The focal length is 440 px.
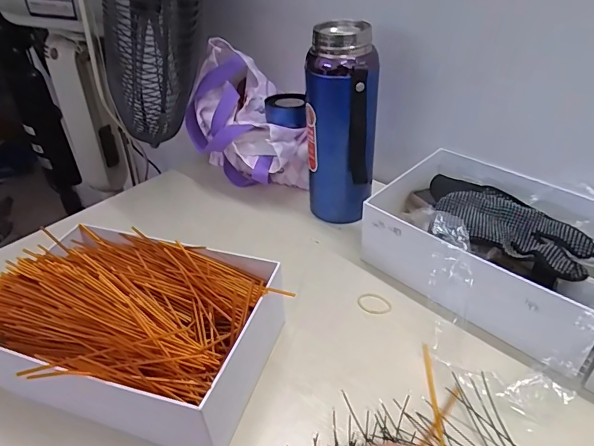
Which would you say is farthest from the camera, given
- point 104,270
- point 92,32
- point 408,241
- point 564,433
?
point 92,32

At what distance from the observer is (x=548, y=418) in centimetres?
33.7

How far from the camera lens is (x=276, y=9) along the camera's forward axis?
61.2 centimetres

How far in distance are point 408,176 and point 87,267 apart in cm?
36.6

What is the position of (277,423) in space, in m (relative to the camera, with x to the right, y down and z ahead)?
(-0.016, 0.163, 0.355)

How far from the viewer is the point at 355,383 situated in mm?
378

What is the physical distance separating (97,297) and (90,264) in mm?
36

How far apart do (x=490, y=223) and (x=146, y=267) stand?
1.054ft

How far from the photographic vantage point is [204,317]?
0.37 m

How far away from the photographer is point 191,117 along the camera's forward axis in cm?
59.7

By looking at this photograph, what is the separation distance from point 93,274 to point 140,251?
0.144ft

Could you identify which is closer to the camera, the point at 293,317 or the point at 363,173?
the point at 293,317

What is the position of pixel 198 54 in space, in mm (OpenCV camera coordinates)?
(-129, -219, 569)

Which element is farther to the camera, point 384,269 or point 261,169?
point 261,169

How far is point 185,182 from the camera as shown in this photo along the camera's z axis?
2.061ft

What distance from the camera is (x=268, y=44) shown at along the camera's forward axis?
62.8cm

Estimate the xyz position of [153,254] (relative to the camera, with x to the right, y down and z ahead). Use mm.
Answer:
(-132, 29, 404)

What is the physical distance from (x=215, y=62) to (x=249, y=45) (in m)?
0.07

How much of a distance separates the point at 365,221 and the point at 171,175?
327mm

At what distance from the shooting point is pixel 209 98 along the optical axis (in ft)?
1.92

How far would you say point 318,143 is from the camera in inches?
19.65

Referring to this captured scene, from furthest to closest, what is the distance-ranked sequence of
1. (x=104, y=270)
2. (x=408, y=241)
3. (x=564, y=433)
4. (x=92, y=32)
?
1. (x=92, y=32)
2. (x=408, y=241)
3. (x=104, y=270)
4. (x=564, y=433)

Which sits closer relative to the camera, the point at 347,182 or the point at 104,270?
the point at 104,270
